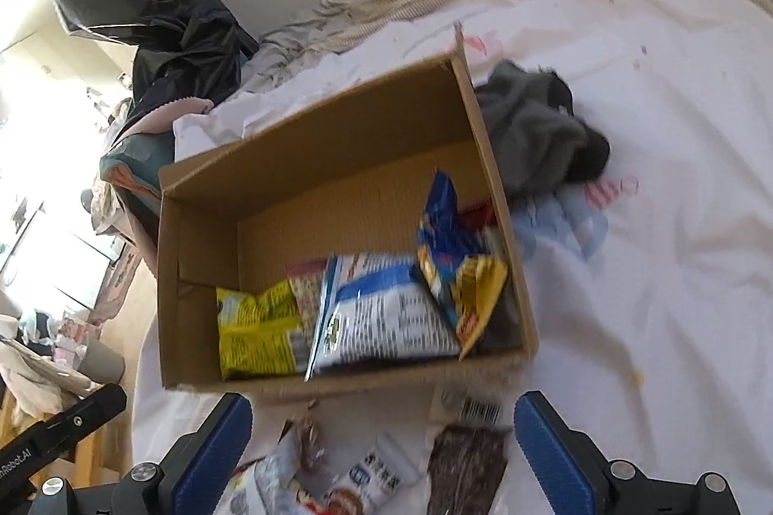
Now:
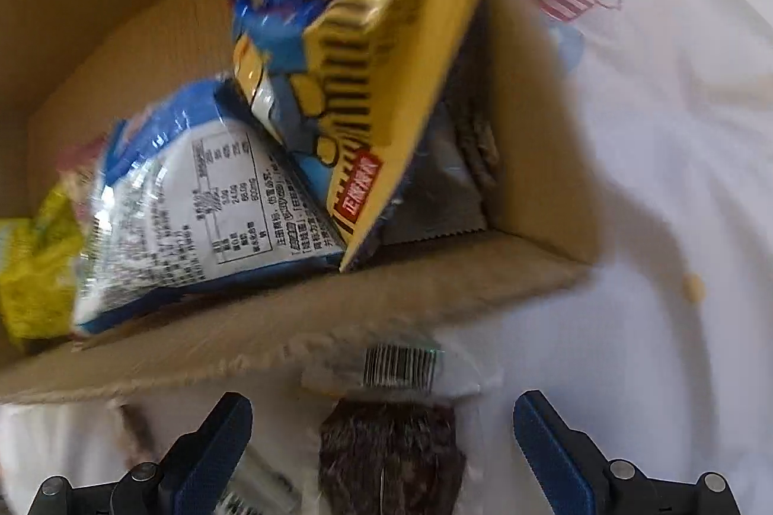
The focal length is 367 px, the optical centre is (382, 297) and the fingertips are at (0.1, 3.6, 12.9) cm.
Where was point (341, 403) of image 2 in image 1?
[447, 427]
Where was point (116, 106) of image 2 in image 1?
[319, 237]
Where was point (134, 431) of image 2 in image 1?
[312, 422]
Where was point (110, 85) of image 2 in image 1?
[320, 223]
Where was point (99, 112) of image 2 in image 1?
[304, 236]
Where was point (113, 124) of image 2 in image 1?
[330, 257]
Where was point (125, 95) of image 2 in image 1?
[327, 231]
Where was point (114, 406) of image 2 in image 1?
[309, 405]
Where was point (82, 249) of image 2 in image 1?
[298, 325]
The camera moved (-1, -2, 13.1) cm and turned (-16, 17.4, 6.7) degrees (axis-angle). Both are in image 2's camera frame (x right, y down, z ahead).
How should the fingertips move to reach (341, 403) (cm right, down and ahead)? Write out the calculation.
Same point in image 1: (447, 427)
Lens distortion: too large to triangulate
Depth: about 12.0 cm
Right of the camera = (x - centre x) * depth / focal length = (341 - 382) * 12.0 / 367 = -1.3 cm
Down from the camera = (y - centre y) * depth / focal length = (403 - 297) * 12.0 / 367 = 3.5 cm
From the fingertips = (right, down, depth) - fingertips = (-1.3, 3.5, 12.0) - (0.1, 3.6, 12.9) = (-1.4, -0.1, -0.9) cm
Between the fingers? yes
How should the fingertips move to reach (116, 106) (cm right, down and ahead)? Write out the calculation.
Same point in image 1: (319, 237)
Lens distortion: too large to triangulate
Depth: about 13.9 cm
Right of the camera: about -14.4 cm
Down from the camera: about -10.4 cm
From the fingertips = (right, down, depth) - fingertips = (-14.4, -10.4, 13.9) - (0.1, 3.6, 12.9) = (-14.5, -14.0, 1.0) cm
Between the fingers? no
